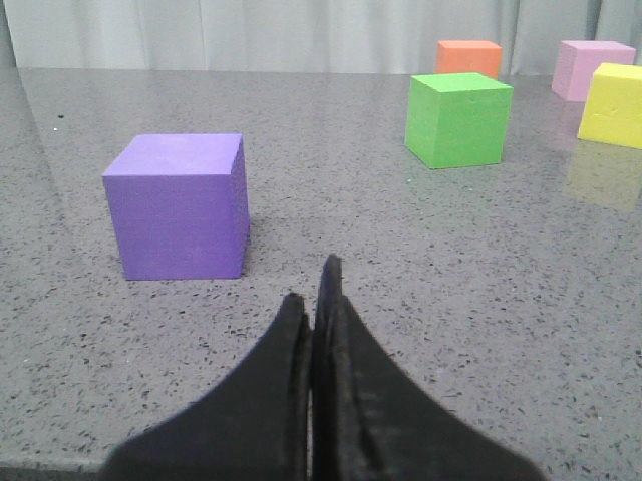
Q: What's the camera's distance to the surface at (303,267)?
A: 26.8 cm
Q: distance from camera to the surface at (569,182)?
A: 36.9 cm
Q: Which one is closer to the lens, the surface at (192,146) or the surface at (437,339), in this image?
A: The surface at (437,339)
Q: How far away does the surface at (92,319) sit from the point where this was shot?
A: 22.9 cm
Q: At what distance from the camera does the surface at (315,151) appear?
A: 43.0 cm
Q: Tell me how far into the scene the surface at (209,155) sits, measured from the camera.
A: 25.2 cm
